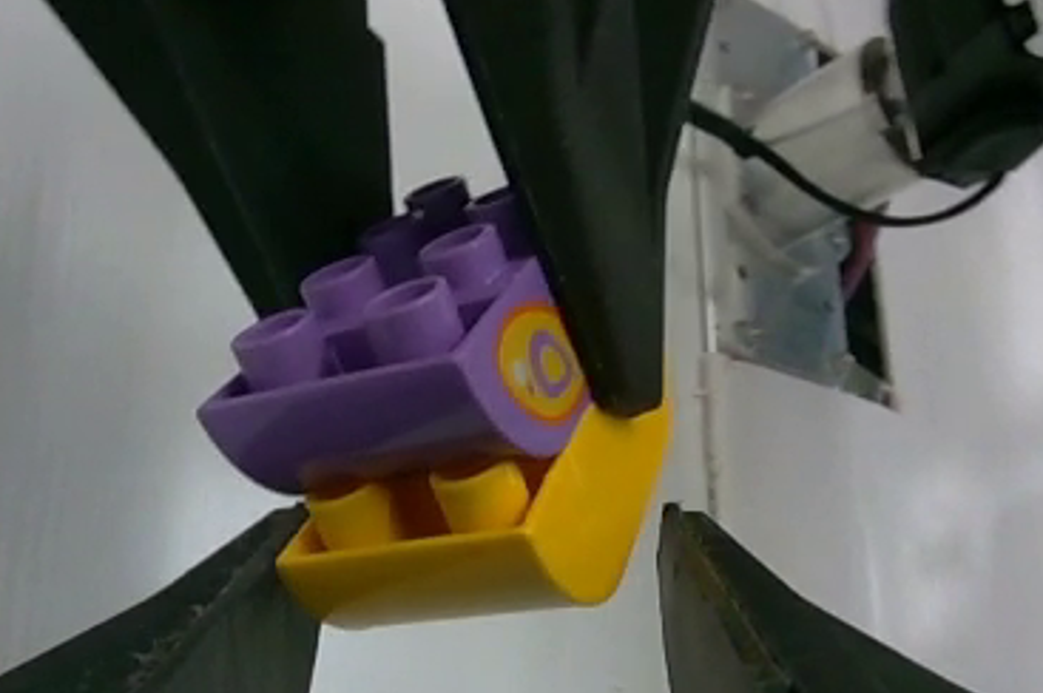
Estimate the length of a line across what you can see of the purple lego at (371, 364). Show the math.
True size ≈ 3.9 cm
Edges: (205, 425), (549, 299)
Apparent size = √((549 − 205)² + (425 − 299)²) = 366 px
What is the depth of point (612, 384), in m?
0.129
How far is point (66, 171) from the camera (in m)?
0.322
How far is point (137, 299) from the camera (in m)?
0.325
